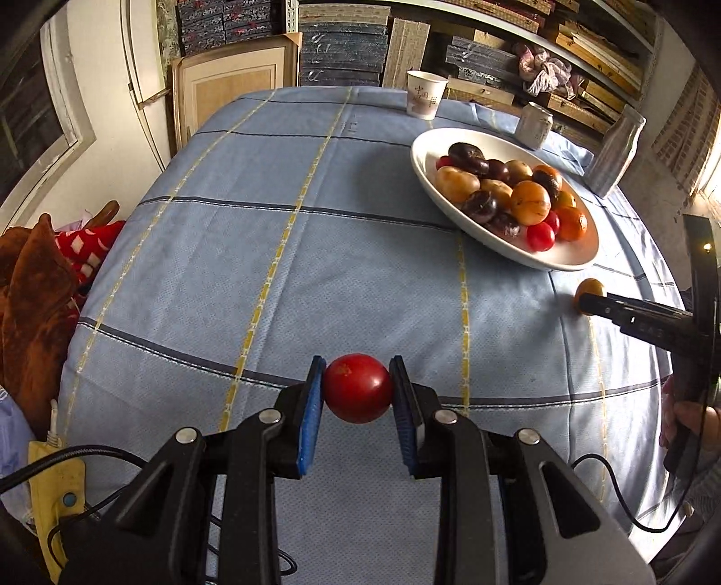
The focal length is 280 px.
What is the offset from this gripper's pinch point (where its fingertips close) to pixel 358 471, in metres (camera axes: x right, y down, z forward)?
(0.001, 0.073, 0.015)

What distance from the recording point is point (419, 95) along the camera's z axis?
0.37m

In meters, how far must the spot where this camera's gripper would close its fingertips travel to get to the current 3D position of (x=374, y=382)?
0.03

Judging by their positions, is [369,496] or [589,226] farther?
[589,226]

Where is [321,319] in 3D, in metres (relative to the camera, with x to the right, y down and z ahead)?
(-0.025, 0.017, 0.199)

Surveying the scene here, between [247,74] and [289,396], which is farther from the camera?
[247,74]

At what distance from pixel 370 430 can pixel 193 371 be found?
0.424 feet

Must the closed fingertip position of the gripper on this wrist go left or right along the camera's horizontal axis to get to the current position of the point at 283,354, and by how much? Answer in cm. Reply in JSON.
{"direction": "left", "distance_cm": 5.0}

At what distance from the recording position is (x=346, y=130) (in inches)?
14.16

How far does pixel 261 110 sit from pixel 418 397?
51.6 centimetres

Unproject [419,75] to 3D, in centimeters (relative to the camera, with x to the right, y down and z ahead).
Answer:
(11.2, -39.8, 37.2)

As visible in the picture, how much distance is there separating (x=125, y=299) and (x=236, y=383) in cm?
14.3

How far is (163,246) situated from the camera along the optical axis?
220 millimetres

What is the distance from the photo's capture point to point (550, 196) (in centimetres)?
25.0

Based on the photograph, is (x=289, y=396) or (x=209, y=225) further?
(x=209, y=225)

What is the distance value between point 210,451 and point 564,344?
0.27 m

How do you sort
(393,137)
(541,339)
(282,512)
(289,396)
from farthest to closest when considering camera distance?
(393,137), (541,339), (282,512), (289,396)

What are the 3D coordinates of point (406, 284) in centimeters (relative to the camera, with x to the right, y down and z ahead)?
(4.0, -1.0, 22.0)

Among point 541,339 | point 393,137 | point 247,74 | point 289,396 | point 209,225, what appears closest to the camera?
point 289,396

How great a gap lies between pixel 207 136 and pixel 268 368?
1.218 ft

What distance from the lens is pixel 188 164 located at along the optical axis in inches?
11.29

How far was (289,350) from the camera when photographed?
18.6cm

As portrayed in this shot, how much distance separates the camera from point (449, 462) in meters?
0.06

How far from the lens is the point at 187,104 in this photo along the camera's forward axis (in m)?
0.90

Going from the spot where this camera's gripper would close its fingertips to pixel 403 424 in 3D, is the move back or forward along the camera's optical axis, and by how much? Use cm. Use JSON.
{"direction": "back", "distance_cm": 4.6}

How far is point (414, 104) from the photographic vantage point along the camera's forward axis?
0.39 metres

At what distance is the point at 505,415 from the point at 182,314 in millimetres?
258
